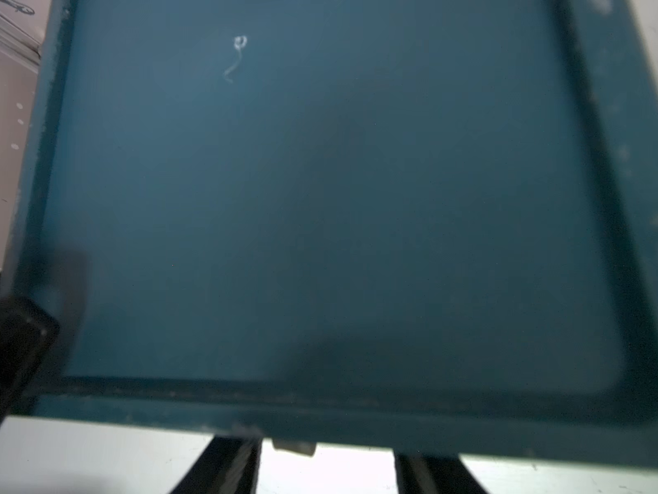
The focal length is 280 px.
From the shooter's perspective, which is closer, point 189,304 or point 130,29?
point 189,304

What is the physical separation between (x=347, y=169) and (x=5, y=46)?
810 mm

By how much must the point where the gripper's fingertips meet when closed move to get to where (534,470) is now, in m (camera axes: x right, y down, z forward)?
(0.166, 0.117, 0.131)

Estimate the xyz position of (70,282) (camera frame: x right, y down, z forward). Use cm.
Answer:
(-8.1, 1.0, 8.5)

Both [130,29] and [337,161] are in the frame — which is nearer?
[337,161]

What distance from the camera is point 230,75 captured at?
8.7 cm

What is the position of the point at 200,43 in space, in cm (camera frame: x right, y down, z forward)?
(-4.4, -6.4, 9.2)

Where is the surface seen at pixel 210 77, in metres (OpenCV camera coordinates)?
(-0.038, -0.051, 0.088)

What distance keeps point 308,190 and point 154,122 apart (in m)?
0.06

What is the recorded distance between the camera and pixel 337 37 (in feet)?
0.26

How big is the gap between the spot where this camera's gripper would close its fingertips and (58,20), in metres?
0.17

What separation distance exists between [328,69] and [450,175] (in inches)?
1.76

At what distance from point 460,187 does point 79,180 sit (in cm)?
11.8

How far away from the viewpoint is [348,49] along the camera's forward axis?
78 millimetres

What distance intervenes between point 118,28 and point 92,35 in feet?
0.04

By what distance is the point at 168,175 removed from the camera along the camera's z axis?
8.5cm

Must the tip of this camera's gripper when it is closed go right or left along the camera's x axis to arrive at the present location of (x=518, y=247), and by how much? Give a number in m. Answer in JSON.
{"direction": "right", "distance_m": 0.041}

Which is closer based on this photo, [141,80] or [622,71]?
[622,71]

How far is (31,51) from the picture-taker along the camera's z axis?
1.733ft

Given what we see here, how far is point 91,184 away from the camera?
0.296ft

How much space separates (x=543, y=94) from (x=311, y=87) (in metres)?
0.06

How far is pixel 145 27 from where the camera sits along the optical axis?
0.10 m

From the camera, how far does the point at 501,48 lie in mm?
66

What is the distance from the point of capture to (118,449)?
0.33 meters

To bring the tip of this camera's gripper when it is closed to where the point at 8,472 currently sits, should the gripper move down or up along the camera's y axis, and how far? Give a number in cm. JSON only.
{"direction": "down", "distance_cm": 23.9}
